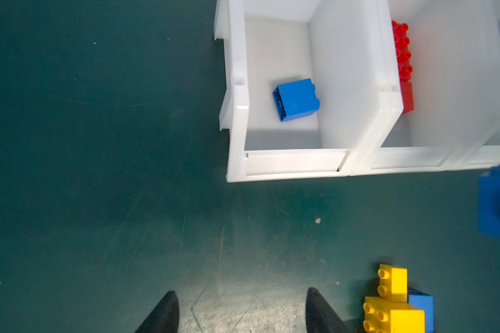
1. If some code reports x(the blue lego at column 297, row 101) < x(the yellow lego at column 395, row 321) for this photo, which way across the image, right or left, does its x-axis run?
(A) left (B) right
B
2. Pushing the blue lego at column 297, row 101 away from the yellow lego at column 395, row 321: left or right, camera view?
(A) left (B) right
A
